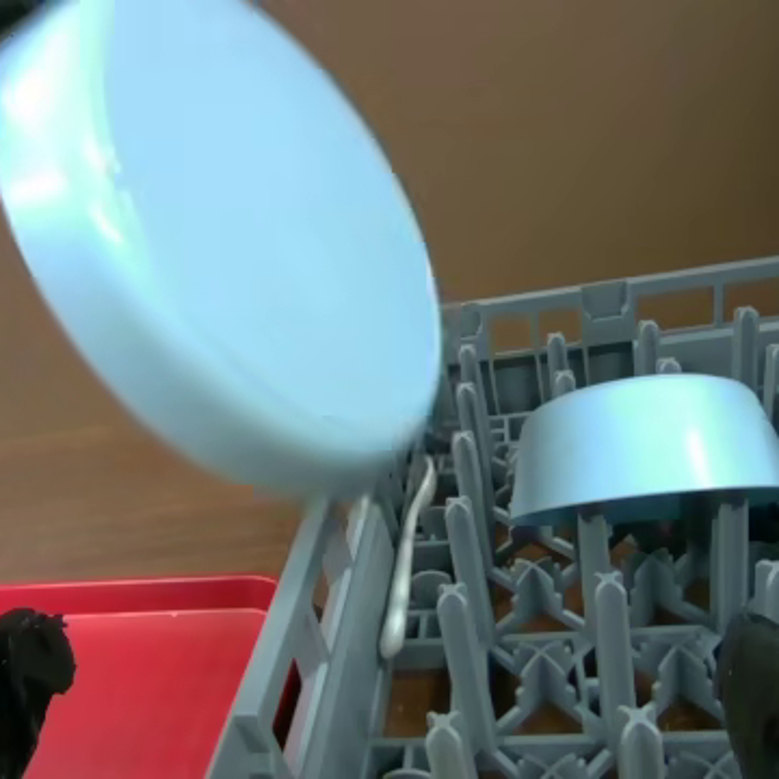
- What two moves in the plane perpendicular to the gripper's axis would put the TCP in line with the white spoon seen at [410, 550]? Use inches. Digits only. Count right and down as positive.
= (+0.4, +5.9)
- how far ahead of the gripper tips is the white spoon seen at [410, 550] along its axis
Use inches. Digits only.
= 8.5
